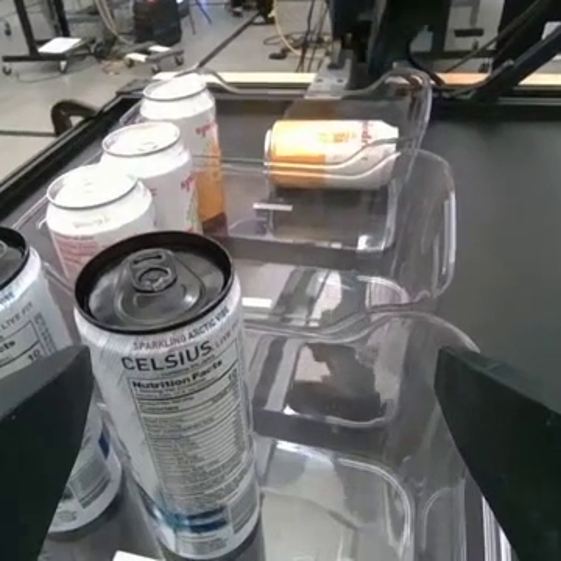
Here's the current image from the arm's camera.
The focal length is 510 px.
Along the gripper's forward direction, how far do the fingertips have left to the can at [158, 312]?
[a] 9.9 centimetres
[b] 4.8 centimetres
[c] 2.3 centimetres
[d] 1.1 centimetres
b
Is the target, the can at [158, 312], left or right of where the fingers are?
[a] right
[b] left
b
